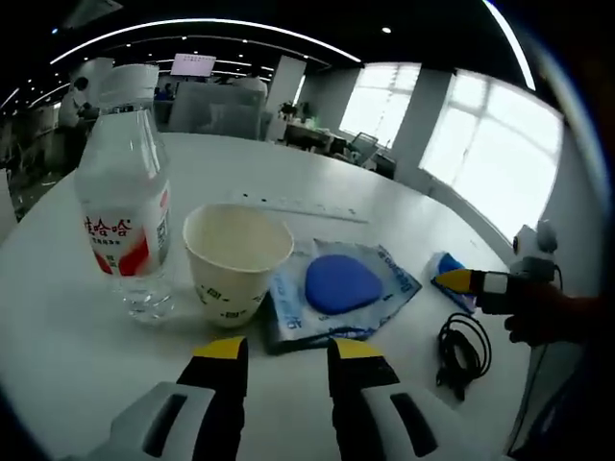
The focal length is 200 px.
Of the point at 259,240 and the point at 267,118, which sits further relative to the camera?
the point at 267,118

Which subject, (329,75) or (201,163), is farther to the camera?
(329,75)

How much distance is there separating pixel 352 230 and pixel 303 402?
0.304 m

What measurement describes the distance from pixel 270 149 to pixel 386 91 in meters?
3.600

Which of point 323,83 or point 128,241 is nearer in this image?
point 128,241

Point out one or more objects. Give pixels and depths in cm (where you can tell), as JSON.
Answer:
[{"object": "blue tissue pack", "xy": [448, 266], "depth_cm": 32.0}, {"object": "water bottle", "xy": [125, 206]}, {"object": "paper cup", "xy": [235, 261]}, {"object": "blue-and-white packet", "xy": [291, 320], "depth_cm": 17.6}, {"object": "white table", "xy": [58, 317]}, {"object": "black cable coil", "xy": [464, 351]}]

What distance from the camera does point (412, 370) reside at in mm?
170

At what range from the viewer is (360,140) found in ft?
8.442

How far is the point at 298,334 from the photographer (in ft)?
0.551

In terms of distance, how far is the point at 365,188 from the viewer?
620 mm

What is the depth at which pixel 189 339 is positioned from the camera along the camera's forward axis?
0.147 meters

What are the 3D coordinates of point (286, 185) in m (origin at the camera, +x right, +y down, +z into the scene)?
(-0.027, -0.131, 0.452)

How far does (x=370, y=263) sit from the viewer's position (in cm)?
28.7

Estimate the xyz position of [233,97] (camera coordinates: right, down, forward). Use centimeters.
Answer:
(-32.1, -72.4, 78.5)

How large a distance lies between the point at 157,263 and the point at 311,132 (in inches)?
124.94

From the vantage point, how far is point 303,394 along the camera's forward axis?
0.137m

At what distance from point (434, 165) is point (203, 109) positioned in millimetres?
2681

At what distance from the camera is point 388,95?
2685 millimetres
